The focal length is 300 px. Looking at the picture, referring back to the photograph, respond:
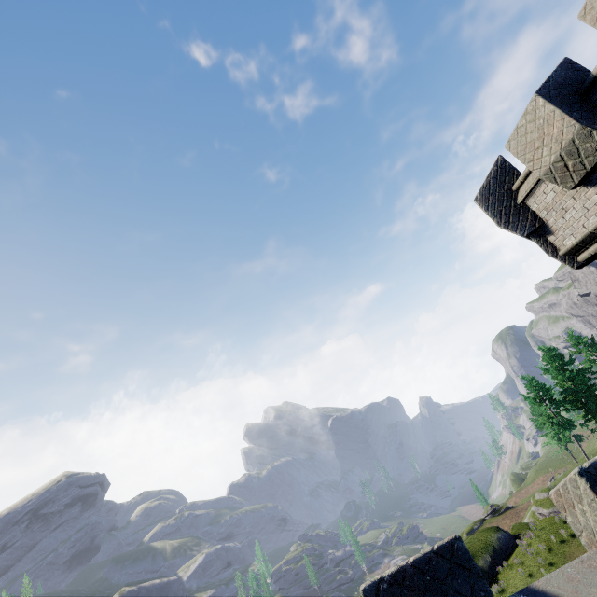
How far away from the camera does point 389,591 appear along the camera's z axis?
347 cm

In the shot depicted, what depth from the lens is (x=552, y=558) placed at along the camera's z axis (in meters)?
25.5

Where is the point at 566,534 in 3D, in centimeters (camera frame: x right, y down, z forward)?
(2363, 2075, 2630)

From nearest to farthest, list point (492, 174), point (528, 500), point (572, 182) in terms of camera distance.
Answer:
point (572, 182), point (492, 174), point (528, 500)

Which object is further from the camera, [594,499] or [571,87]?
[571,87]

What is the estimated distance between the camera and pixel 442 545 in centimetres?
358

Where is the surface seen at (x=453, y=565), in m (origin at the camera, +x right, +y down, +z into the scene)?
(1.81, 3.11, 3.48)

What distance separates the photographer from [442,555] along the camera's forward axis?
3529mm

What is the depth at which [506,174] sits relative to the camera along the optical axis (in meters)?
8.36

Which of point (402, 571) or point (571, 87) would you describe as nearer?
point (402, 571)

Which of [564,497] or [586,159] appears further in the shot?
[586,159]

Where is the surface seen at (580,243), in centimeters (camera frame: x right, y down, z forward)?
(681, -132, 720)

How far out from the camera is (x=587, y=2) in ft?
15.7

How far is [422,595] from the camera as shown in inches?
135

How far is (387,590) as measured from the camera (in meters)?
3.48

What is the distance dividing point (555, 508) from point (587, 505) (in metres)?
38.1

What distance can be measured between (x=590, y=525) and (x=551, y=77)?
315 inches

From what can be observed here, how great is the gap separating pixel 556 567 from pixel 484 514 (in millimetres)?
46636

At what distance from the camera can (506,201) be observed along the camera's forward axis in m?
8.40

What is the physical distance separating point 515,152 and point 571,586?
26.2 feet

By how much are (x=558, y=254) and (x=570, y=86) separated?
3826mm

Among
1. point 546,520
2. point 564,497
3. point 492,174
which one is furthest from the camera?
point 546,520

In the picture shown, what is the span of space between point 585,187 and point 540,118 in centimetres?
185
